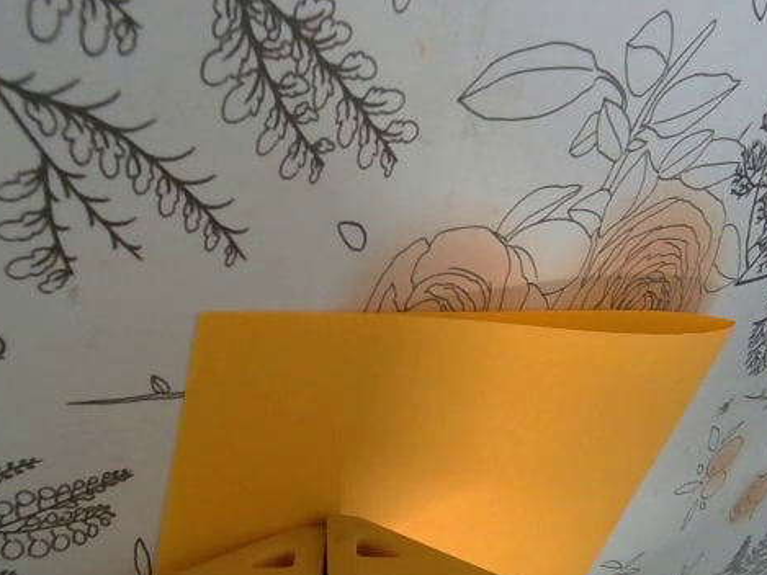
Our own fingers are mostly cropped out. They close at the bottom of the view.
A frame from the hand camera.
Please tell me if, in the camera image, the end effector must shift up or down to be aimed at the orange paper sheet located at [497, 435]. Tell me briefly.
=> Up, toward the orange paper sheet.
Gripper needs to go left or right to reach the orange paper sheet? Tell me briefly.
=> Right, no doubt.
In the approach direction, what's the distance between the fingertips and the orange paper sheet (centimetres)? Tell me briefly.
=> Roughly 1.3 cm.
